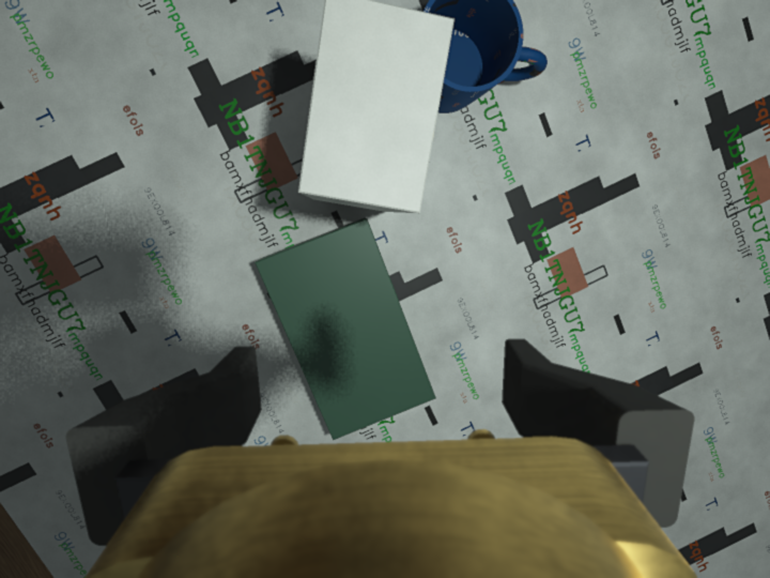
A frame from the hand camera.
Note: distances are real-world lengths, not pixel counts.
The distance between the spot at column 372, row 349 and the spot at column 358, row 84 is 23 centimetres.
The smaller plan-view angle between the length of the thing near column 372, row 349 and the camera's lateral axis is 69 degrees.
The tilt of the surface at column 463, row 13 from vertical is 1 degree.
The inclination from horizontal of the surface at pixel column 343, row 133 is 0 degrees.
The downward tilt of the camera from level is 79 degrees.
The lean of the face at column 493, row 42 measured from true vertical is 1 degree.
